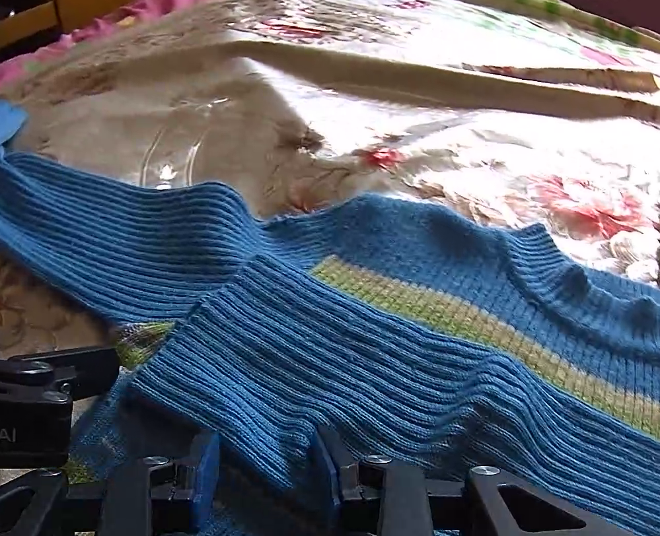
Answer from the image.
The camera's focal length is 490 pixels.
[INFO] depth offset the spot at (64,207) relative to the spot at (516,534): 19.2 cm
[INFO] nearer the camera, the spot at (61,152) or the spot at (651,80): the spot at (61,152)
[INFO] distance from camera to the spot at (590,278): 24.4 cm
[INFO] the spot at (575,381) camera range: 19.2 cm
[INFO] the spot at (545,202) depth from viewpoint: 30.8 cm
